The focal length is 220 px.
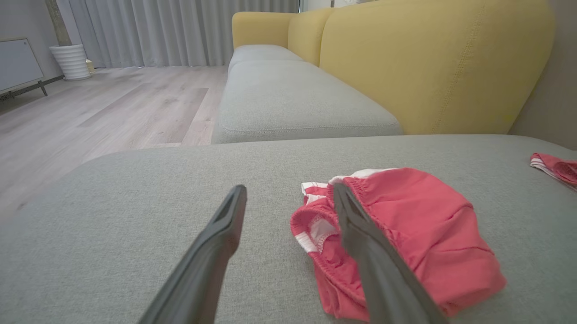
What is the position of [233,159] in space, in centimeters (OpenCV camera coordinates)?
(-9.1, -2.1, 36.6)

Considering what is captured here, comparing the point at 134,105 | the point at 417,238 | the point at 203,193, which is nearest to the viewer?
the point at 417,238

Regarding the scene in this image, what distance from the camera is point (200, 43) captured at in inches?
124.43

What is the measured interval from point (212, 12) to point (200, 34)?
34.1cm

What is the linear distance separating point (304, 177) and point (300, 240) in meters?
0.13

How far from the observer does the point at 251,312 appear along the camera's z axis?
17.1 cm

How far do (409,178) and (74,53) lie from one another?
3.53m

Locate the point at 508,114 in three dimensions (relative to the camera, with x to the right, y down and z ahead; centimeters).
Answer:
(63.7, -16.6, 60.9)

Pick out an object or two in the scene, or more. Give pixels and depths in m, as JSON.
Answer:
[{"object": "red garment", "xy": [415, 234], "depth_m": 0.180}, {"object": "planter", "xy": [70, 60], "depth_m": 2.330}]

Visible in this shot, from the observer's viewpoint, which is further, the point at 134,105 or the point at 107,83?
the point at 107,83

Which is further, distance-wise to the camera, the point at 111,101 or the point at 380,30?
the point at 111,101

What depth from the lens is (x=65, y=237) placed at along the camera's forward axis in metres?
0.23

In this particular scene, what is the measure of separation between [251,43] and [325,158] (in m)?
2.65

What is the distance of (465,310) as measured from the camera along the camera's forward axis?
0.17 metres

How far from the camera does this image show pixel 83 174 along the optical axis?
0.34m

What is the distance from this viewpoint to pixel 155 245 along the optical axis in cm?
21.7

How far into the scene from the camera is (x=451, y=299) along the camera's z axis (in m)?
0.15

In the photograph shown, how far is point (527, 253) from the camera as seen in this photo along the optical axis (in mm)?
214
